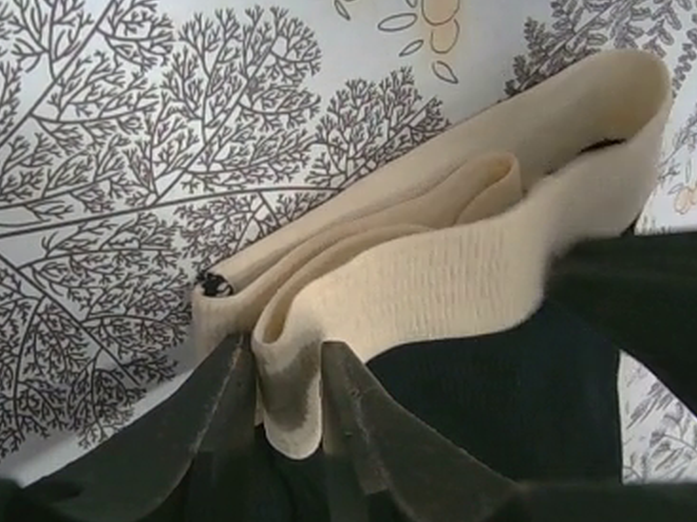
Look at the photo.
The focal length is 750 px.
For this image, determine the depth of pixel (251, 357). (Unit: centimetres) It's about 13.9 centimetres away.
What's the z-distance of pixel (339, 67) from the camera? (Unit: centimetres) 14.4 centimetres or so.
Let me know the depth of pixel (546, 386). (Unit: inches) About 9.4 inches from the camera.
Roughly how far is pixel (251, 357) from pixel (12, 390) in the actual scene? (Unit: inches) Somewhere around 1.7 inches.
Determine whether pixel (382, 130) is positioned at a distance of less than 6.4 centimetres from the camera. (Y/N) N.
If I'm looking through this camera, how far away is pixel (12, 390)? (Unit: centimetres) That's 12.6 centimetres.
